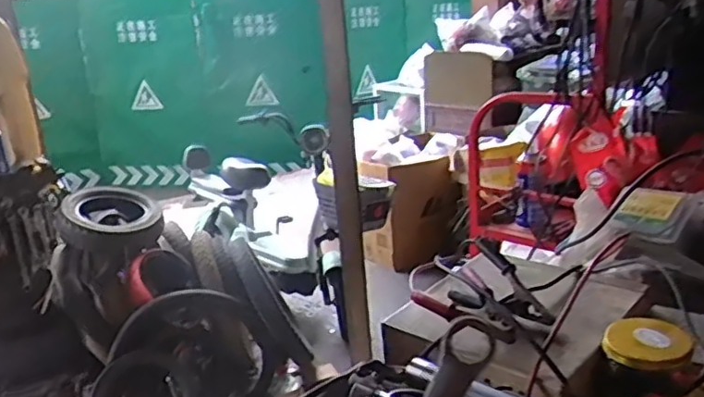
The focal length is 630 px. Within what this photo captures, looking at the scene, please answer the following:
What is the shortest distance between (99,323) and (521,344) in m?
1.90

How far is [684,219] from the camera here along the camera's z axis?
1136 millimetres

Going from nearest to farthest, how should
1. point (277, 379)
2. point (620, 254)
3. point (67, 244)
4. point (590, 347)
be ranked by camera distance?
point (590, 347), point (620, 254), point (67, 244), point (277, 379)

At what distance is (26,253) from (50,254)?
92mm

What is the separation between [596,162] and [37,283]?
207.8 centimetres

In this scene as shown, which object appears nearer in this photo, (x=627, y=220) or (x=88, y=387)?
(x=627, y=220)

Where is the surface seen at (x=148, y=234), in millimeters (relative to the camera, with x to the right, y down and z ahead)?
(-813, 144, 2496)

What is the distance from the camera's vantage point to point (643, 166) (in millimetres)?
1349

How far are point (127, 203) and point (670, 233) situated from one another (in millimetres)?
2110

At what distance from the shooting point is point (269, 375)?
2744mm

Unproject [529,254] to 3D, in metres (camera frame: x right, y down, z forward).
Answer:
(0.423, 0.134, 1.528)

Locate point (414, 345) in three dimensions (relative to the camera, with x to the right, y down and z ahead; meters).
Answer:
(0.076, 0.180, 0.779)

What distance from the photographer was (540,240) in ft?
4.95

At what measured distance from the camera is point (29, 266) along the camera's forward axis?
96.91 inches

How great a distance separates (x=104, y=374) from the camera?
218.3cm

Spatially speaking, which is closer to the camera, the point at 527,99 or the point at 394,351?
the point at 394,351

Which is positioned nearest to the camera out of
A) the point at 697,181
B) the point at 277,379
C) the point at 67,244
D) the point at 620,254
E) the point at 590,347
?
the point at 590,347

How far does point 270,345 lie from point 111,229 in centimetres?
81.5

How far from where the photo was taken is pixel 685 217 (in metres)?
1.14

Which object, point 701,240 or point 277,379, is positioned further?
point 277,379

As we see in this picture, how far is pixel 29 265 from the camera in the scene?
2464mm

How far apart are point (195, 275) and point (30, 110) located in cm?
97.9

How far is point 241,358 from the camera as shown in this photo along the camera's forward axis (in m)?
2.69
